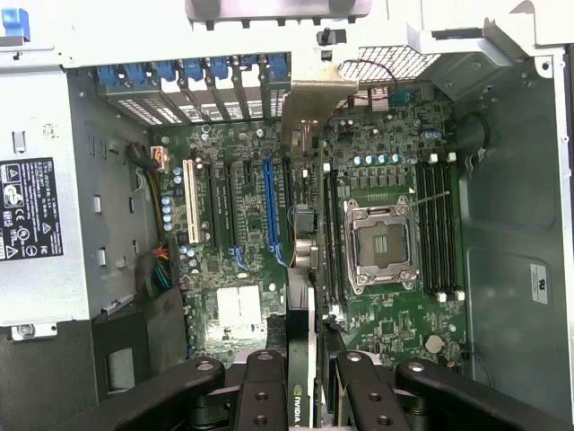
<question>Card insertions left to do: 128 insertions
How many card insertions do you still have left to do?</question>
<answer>I have 128 insertions left to do.</answer>
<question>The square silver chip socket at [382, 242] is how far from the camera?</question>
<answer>38.1 cm</answer>
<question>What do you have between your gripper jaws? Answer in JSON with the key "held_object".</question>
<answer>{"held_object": "a narrow upright computer card with NVIDIA lettering on its edge"}</answer>
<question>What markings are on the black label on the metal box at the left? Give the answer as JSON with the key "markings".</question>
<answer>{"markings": "white text and triangular warning symbols"}</answer>
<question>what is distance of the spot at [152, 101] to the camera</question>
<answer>28.8 cm</answer>
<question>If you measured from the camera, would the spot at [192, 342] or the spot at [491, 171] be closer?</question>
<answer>the spot at [491, 171]</answer>
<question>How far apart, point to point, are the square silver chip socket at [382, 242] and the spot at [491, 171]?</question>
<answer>12.5 cm</answer>
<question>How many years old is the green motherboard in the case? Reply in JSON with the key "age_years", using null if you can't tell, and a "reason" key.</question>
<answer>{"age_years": null, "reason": "The motherboard's age can't be told from the photo."}</answer>
